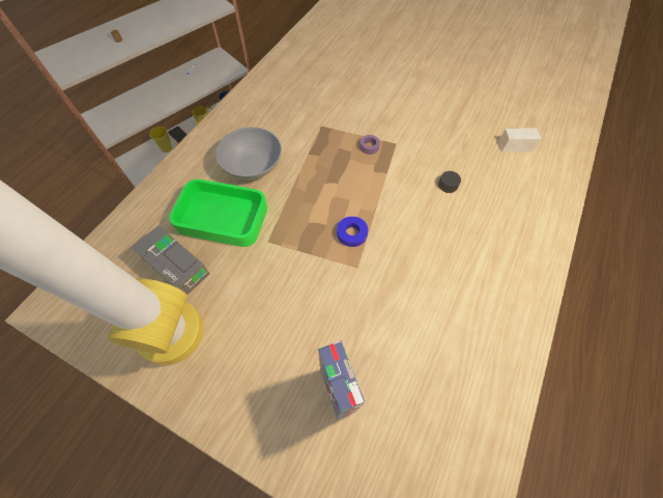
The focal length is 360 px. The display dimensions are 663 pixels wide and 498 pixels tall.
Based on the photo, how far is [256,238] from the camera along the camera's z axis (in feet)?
2.68

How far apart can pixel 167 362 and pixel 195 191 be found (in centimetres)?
40.5

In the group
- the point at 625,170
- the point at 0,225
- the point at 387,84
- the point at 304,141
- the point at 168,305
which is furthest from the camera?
the point at 625,170

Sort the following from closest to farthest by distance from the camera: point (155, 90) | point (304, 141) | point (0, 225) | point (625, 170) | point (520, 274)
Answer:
point (0, 225) < point (520, 274) < point (304, 141) < point (155, 90) < point (625, 170)

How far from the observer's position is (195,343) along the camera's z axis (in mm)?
687

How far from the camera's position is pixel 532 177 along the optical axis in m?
0.91

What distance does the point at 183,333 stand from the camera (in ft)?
2.24

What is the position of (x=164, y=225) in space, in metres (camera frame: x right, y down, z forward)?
(-0.388, -0.054, 0.837)

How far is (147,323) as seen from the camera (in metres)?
0.57

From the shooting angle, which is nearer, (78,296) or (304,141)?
(78,296)

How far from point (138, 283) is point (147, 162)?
1.56 metres

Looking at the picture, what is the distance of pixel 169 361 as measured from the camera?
66.7 cm

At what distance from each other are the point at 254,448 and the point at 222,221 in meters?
0.48

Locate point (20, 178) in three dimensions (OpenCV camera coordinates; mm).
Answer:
(-1576, -354, 1828)

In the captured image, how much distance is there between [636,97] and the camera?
2.16 meters

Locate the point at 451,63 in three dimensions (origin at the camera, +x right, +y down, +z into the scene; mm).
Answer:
(374, -577, 1127)

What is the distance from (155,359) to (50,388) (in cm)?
106.7

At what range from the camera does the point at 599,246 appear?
167.4cm

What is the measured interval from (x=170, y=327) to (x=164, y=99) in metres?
1.44

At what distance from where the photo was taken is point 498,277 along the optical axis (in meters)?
0.78

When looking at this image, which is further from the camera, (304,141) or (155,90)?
(155,90)

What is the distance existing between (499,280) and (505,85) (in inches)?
25.68
